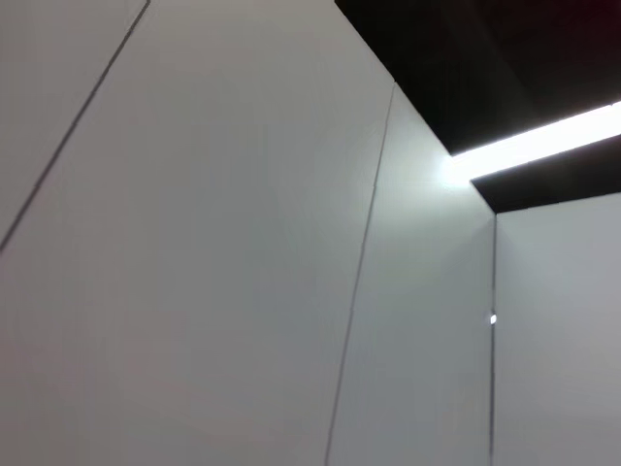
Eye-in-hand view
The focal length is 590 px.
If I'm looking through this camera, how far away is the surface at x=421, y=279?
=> 94.1 cm
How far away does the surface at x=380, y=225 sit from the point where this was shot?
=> 86.3 cm
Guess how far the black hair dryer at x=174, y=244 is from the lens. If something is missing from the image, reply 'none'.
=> none
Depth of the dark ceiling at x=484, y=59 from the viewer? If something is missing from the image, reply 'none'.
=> 283.8 cm
